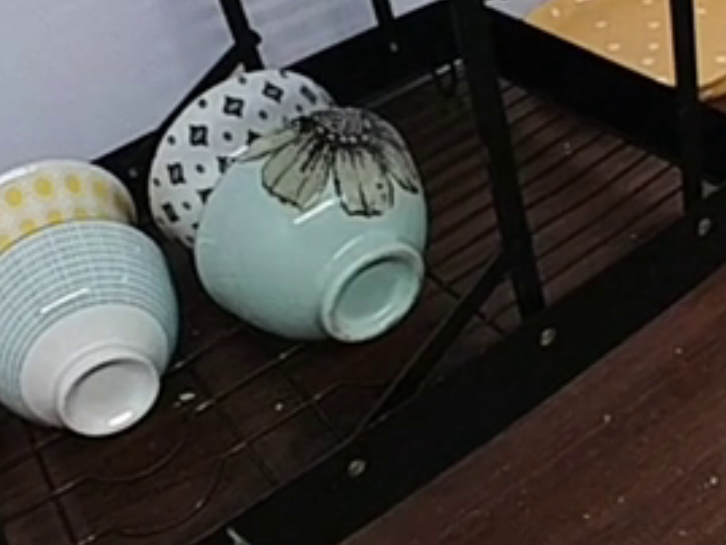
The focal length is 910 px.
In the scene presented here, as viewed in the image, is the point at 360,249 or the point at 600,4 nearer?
the point at 360,249

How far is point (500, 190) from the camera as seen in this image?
12.60 inches

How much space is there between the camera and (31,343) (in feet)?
1.279

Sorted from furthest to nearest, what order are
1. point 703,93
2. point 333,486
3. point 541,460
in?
1. point 703,93
2. point 541,460
3. point 333,486

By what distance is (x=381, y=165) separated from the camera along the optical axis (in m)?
0.401

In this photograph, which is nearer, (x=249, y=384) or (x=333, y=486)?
(x=333, y=486)

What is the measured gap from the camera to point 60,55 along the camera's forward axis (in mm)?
534

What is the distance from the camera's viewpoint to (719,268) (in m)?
0.439

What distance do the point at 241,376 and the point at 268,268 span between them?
87 mm

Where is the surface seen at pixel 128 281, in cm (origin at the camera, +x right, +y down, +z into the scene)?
(-10.8, 0.6, 41.0)

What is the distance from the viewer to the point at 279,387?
0.446 metres

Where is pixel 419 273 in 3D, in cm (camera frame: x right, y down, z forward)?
(2.6, 0.0, 41.0)

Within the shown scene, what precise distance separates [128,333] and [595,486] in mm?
213

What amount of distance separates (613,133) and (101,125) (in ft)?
1.060

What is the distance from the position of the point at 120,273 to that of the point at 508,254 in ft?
0.590

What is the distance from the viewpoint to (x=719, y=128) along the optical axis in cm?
42.9

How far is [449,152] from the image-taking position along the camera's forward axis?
22.34 inches

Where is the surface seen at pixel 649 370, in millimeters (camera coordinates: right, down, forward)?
(131, 47, 405)

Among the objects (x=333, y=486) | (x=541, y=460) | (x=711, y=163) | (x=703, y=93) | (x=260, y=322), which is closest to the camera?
(x=333, y=486)

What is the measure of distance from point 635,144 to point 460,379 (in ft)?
0.735

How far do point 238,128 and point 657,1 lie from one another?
382 millimetres

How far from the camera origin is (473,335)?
1.384 ft

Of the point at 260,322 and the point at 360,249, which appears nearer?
the point at 360,249
